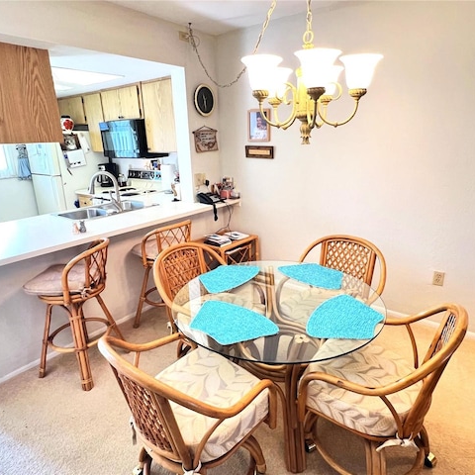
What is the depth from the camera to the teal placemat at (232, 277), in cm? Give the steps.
Edge pixels: (205, 289), (257, 266)
Actual size across the line of sight ~ 33.9 cm
Apparent size = sqrt((257 - 205)**2 + (289 - 266)**2) = 57 px
Focal length ~ 330 px
Distance = focal length * actual size / apparent size = 330 * 33.9 / 57 = 196.3 cm
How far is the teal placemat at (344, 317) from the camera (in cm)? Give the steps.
Edge pixels: (308, 318), (383, 320)
Actual size across the line of sight ~ 33.4 cm
Apparent size = sqrt((383 - 308)**2 + (320 - 318)**2) = 75 px
Distance = focal length * actual size / apparent size = 330 * 33.4 / 75 = 147.0 cm
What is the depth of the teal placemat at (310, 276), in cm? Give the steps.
Edge pixels: (279, 267), (341, 286)
Actual size across the line of sight ~ 38.8 cm
Apparent size = sqrt((341 - 279)**2 + (286 - 267)**2) = 65 px
Distance = focal length * actual size / apparent size = 330 * 38.8 / 65 = 197.0 cm
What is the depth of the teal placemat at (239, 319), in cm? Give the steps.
Edge pixels: (200, 306), (276, 334)
Actual size across the line of sight ~ 36.3 cm
Apparent size = sqrt((276 - 200)**2 + (334 - 306)**2) = 81 px
Distance = focal length * actual size / apparent size = 330 * 36.3 / 81 = 147.9 cm
